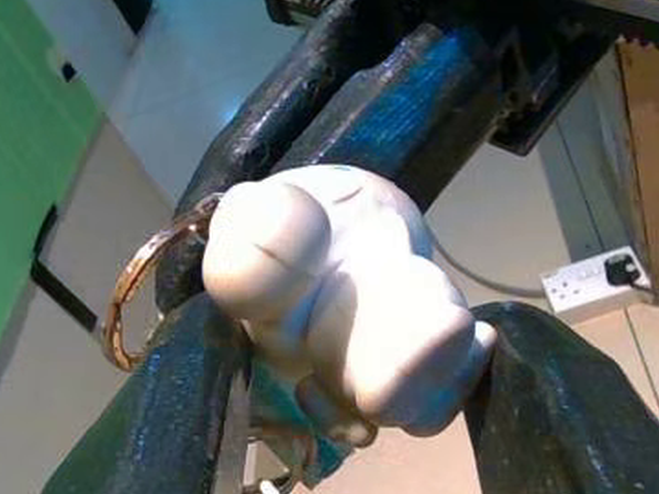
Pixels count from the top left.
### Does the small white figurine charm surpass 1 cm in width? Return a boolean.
true

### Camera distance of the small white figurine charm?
Approximately 8 cm.

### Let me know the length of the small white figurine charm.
Around 4 cm, longest side.

